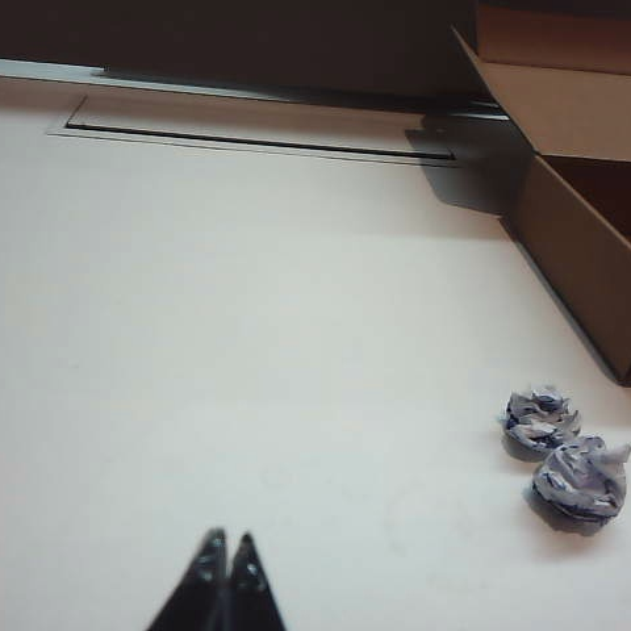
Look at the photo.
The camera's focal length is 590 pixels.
The gap from the gripper tips to the box near (596, 271) is around 13.2 inches.
